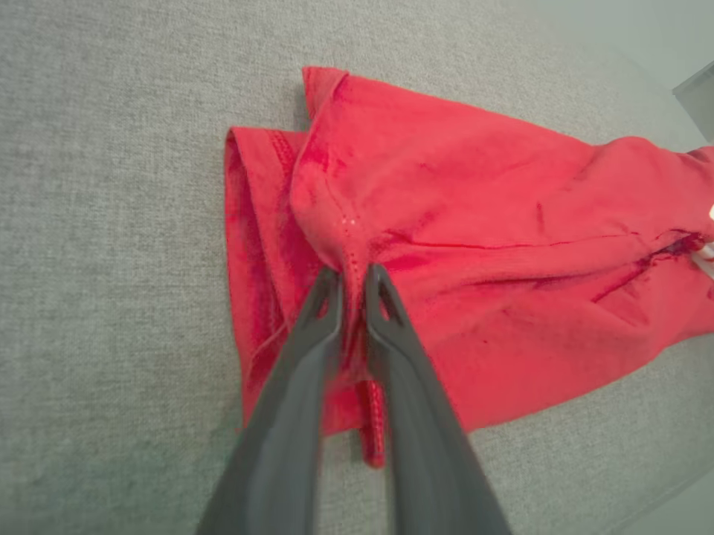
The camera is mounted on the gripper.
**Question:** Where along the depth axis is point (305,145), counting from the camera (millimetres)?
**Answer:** 131 millimetres

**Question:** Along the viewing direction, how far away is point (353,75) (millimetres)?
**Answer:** 164 millimetres

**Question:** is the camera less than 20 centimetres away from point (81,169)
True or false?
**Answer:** true

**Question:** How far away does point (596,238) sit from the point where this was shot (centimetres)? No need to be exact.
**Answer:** 19 centimetres

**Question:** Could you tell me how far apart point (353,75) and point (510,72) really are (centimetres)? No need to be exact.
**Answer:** 16 centimetres

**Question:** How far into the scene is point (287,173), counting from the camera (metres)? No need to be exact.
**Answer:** 0.13 metres

